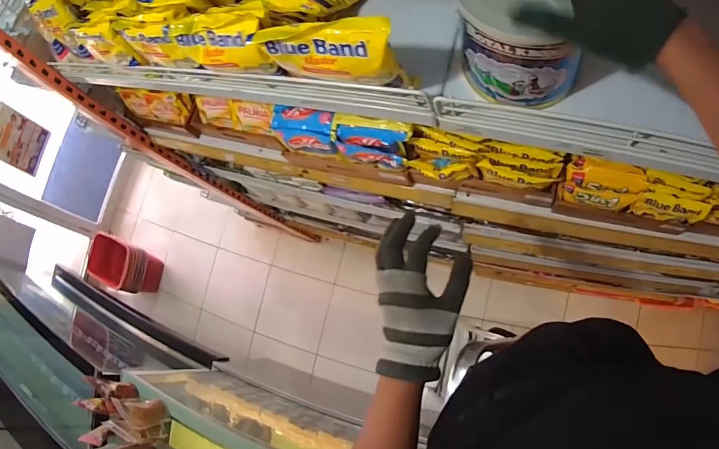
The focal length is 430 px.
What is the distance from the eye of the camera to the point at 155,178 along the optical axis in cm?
286.8

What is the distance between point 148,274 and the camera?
2490 mm

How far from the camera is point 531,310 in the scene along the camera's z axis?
6.432 ft

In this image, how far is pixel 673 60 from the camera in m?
0.257

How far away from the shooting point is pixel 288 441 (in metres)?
1.405

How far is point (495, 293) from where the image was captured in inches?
79.05

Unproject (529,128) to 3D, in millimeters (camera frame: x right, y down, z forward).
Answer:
(198, -110, 466)

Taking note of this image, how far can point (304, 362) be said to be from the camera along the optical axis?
7.231 ft

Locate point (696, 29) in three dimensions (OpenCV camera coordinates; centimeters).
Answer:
(27.4, -15.5, 24.5)

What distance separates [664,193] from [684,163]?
0.674 feet

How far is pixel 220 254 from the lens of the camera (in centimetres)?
254.0

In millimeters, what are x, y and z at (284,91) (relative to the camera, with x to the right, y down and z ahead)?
(-108, -180, 570)

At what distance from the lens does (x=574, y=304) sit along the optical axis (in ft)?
6.256
